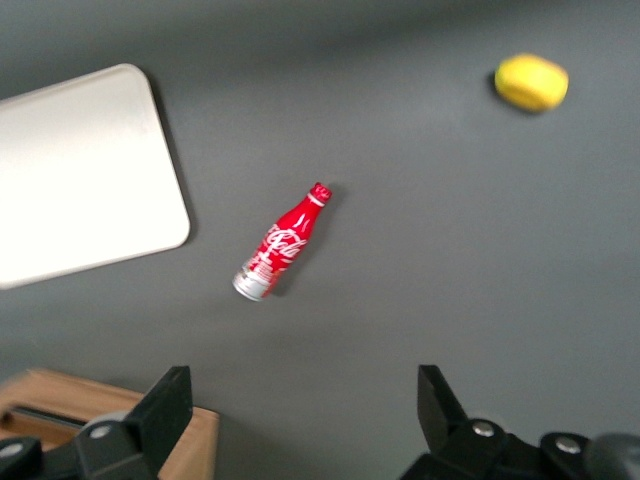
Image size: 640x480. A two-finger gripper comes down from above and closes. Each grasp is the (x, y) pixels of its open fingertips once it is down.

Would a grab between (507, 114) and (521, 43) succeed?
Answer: Yes

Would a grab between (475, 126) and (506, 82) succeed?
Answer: No

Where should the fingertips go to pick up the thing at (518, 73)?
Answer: [[513, 107], [542, 59]]

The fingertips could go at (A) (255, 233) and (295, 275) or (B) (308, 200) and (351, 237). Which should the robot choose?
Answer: A

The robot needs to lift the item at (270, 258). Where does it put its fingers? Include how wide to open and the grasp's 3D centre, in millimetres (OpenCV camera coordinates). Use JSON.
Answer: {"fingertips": [[266, 224], [306, 255]], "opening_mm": 72, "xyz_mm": [-54, 0, 547]}

